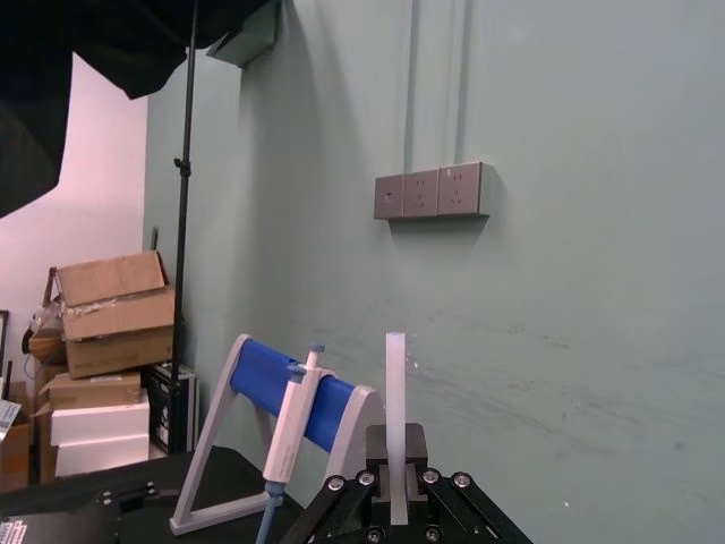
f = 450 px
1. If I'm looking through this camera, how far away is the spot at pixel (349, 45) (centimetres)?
106cm
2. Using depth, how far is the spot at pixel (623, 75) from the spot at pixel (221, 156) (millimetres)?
1361mm
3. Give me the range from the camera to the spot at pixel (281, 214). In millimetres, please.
1287mm
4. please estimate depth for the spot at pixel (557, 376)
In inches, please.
26in
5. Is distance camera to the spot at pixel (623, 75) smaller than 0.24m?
No
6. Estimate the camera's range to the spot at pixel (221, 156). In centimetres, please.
163cm
